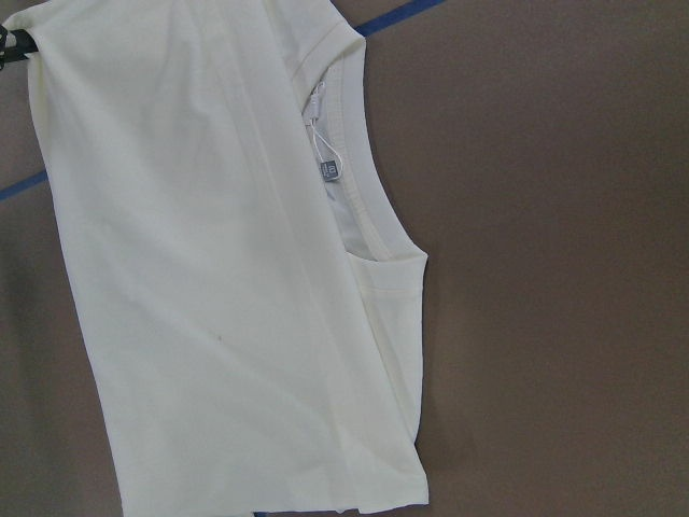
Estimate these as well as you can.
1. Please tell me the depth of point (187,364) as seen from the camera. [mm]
395
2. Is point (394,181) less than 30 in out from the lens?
Yes
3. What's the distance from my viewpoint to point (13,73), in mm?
502
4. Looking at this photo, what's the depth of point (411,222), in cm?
35.0
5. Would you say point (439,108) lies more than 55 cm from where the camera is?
No
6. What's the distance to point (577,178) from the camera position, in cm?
31.0
